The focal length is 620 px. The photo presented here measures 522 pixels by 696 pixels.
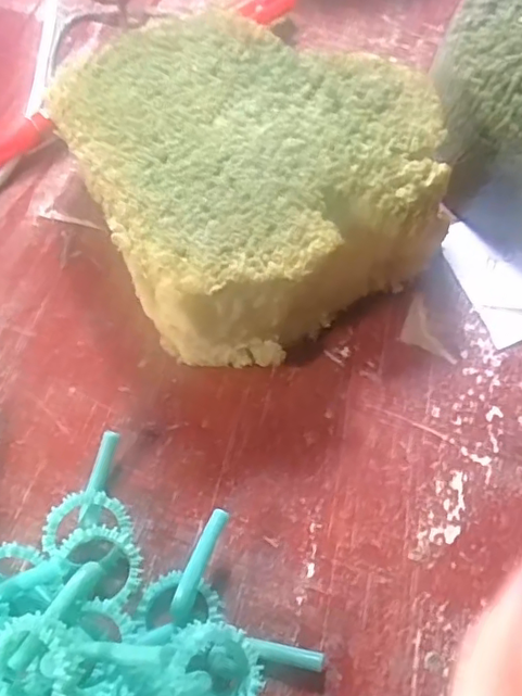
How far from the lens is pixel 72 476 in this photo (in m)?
0.17

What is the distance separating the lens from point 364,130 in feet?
0.57

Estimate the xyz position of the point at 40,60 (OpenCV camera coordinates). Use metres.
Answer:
(-0.087, -0.113, 0.252)

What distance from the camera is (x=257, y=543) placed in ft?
0.53

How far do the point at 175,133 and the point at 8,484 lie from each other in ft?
0.35

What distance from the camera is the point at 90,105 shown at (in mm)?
180

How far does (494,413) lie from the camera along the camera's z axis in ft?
0.58

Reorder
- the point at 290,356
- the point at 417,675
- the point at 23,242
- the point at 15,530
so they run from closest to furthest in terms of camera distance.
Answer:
the point at 417,675
the point at 15,530
the point at 290,356
the point at 23,242

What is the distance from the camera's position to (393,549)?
0.16 m

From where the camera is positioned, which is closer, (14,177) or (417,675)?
(417,675)

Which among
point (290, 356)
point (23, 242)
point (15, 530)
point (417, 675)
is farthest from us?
point (23, 242)

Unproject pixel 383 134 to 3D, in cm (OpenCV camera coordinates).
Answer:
(3.4, -5.9, 17.2)

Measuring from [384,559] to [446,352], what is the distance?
0.07 metres

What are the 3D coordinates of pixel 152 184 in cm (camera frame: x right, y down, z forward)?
(-2.8, -4.3, 16.5)

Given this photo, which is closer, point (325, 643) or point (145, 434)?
point (325, 643)

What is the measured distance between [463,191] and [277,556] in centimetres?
13.0

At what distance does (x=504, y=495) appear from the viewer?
16.5cm

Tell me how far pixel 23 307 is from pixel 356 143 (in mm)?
114

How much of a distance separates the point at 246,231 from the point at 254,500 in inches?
2.81

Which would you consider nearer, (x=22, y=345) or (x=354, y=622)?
(x=354, y=622)

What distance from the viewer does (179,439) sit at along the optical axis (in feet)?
0.58

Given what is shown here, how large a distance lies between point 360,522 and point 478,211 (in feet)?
0.36

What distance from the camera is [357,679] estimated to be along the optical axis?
5.69 inches
